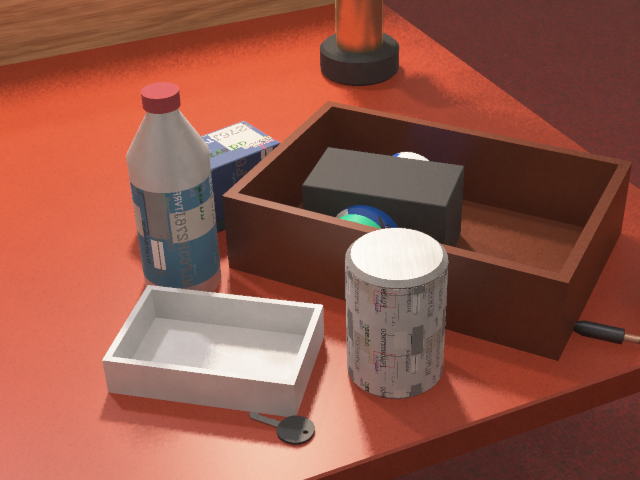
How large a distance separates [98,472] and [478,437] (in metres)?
0.28

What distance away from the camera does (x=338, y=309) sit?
876 millimetres

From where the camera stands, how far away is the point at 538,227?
966mm

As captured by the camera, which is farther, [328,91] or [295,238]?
[328,91]

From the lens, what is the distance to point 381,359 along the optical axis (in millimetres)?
758

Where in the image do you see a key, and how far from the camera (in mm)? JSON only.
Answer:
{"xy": [289, 428], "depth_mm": 755}

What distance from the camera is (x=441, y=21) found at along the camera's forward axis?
11.054 feet

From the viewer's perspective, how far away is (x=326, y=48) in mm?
1244

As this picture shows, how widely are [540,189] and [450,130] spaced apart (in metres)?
0.10

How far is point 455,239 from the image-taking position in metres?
0.94

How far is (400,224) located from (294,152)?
0.14 m

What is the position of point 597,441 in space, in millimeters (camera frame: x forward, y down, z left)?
(1786, 345, -475)

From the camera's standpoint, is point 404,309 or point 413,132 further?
point 413,132

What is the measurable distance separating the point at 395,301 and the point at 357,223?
135 mm

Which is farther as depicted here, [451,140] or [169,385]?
[451,140]

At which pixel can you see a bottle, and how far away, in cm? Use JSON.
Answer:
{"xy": [173, 196], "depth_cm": 83.2}

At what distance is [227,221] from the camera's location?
90.2 centimetres

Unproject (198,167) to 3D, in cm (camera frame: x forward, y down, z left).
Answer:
(83.2, -5.8, 9.7)

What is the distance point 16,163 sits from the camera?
3.615 feet
